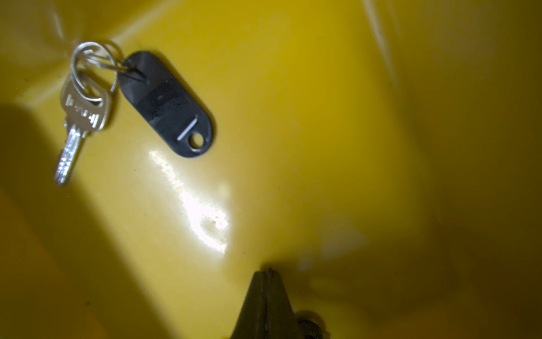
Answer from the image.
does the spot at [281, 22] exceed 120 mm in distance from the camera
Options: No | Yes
No
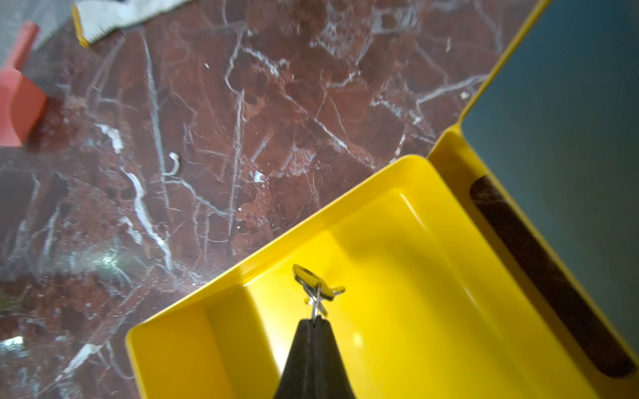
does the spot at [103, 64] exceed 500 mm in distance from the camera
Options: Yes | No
No
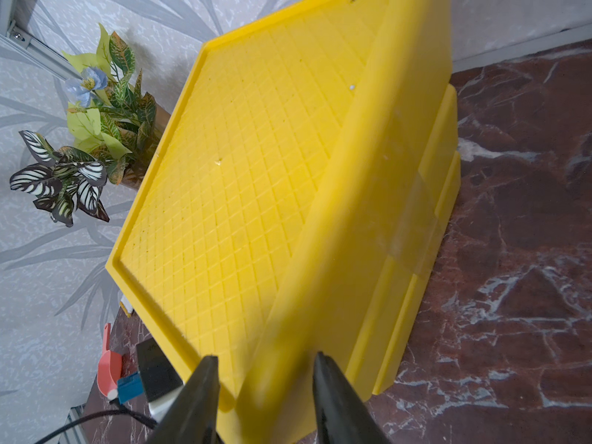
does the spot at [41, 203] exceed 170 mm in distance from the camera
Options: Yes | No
Yes
